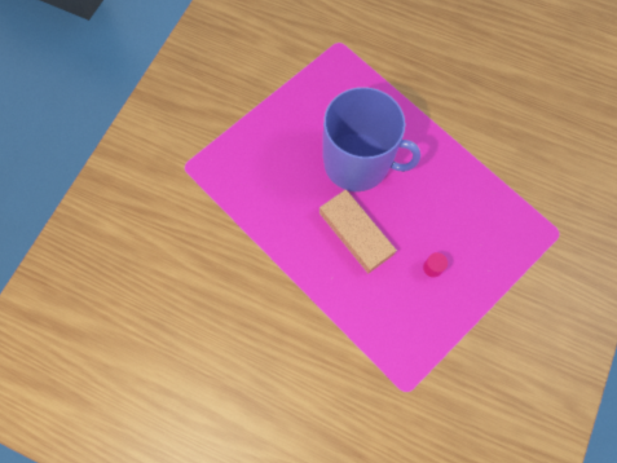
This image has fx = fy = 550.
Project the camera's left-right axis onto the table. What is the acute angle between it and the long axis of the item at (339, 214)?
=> around 53 deg
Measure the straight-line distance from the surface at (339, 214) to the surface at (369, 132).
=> around 12.8 centimeters
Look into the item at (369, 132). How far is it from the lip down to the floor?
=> around 9.5 centimeters
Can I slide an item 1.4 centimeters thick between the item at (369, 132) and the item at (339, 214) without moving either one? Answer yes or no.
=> no
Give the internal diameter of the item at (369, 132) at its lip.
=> around 9.0 centimeters
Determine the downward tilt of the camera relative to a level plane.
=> around 69 deg
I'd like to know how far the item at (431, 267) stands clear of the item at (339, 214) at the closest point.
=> around 3.8 centimeters
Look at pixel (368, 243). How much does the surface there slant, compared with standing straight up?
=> around 90 deg
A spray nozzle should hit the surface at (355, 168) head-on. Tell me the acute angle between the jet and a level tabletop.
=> around 1 deg
